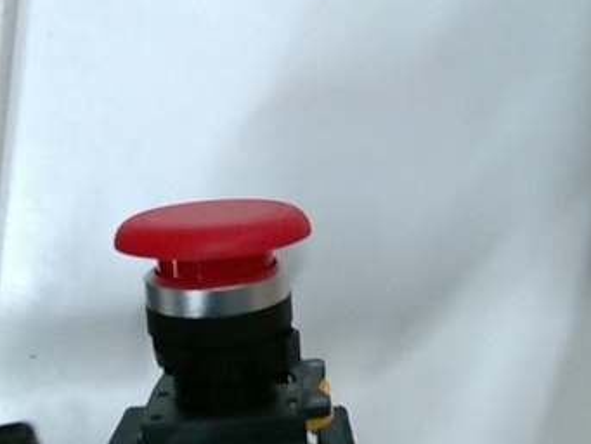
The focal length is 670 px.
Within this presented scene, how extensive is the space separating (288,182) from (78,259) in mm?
70

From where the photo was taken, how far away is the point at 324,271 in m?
0.226

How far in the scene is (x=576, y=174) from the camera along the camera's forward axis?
23.0 cm

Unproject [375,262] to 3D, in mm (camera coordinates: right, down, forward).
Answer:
(27, 14, 229)

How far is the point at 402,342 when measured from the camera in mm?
239

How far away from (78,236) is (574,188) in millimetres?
165

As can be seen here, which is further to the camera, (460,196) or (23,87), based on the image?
(460,196)

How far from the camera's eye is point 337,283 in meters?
0.228

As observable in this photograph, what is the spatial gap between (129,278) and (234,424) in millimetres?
95

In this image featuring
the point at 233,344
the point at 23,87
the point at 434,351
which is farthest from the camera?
the point at 434,351

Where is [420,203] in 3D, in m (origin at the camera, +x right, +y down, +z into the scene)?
(0.042, -0.006, 0.226)

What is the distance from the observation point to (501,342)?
9.61 inches

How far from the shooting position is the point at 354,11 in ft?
0.687

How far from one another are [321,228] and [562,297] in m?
0.092

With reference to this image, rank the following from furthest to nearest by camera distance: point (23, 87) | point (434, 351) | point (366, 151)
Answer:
point (434, 351), point (366, 151), point (23, 87)

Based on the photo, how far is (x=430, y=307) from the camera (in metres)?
0.237

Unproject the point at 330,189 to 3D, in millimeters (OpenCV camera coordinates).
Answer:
(11, -11, 220)

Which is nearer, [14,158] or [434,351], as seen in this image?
[14,158]

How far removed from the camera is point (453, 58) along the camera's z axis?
0.216 m

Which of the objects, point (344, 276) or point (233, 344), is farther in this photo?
point (344, 276)

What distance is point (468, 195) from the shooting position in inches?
8.97

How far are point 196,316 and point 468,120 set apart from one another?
0.427ft
